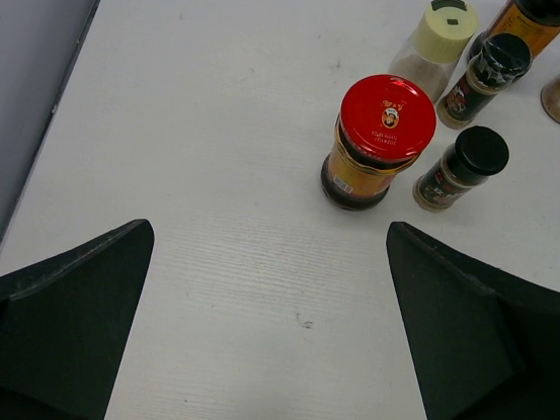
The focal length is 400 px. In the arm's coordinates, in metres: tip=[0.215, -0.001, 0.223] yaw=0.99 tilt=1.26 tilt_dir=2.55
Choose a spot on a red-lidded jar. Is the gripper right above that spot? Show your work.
Red-lidded jar: pixel (386, 121)
Where the gripper would land: (270, 291)
Gap right in the image ≈ 0.075 m
Gap up in the image ≈ 0.095 m
Image right, in the arm's axes = (cos(yaw), sin(yaw)) = (cos(0.99), sin(0.99)) = (0.549, 0.836)
Image up, in the arm's axes = (-sin(yaw), cos(yaw)) = (-0.836, 0.549)
Move = gap right · image right + gap up · image up = 0.075 · (0.549, 0.836) + 0.095 · (-0.836, 0.549) = (-0.038, 0.115) m
New position = tip + move = (0.215, -0.001) + (-0.038, 0.115) = (0.177, 0.114) m
Length of the move = √((-0.038)² + 0.115²) = 0.121 m
Lined up (within 0.02 m)? 0.121 ≥ 0.02, so no
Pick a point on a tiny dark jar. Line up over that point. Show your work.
Tiny dark jar: pixel (478, 154)
Where the gripper would land: (270, 291)
Gap right in the image ≈ 0.152 m
Gap up in the image ≈ 0.088 m
Image right, in the arm's axes = (cos(yaw), sin(yaw)) = (cos(0.99), sin(0.99)) = (0.549, 0.836)
Image up, in the arm's axes = (-sin(yaw), cos(yaw)) = (-0.836, 0.549)
Move = gap right · image right + gap up · image up = 0.152 · (0.549, 0.836) + 0.088 · (-0.836, 0.549) = (0.010, 0.175) m
New position = tip + move = (0.215, -0.001) + (0.010, 0.175) = (0.225, 0.174) m
Length of the move = √(0.010² + 0.175²) = 0.175 m
Lined up to begin with (within 0.02 m)? 0.175 ≥ 0.02, so no
